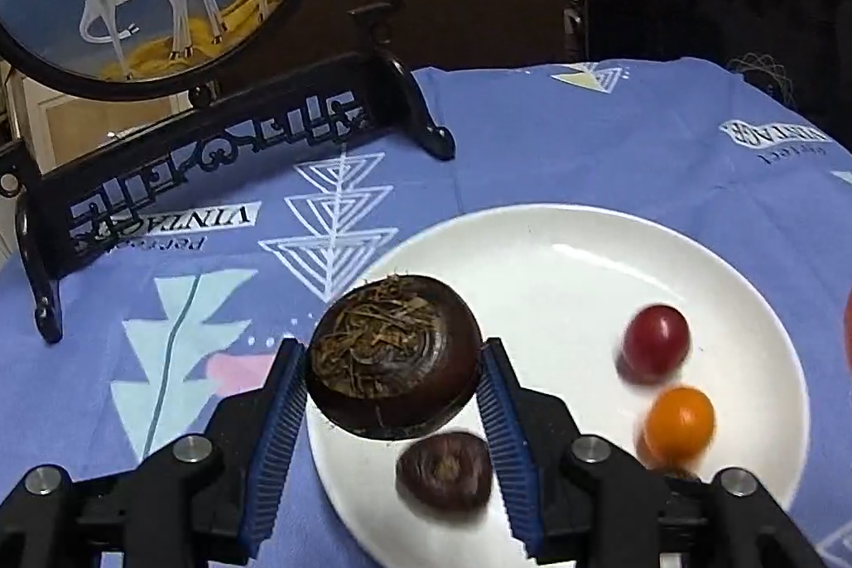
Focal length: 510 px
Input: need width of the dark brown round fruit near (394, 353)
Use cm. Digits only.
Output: 3.8
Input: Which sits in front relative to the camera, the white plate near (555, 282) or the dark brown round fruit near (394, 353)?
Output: dark brown round fruit
